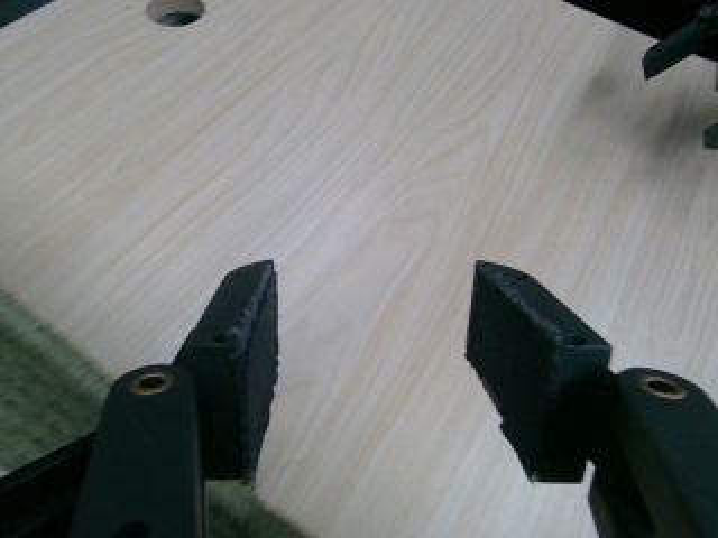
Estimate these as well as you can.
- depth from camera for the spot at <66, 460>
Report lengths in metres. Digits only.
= 0.061
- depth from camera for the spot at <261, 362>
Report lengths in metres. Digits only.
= 0.084
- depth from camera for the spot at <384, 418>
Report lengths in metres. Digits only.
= 0.255
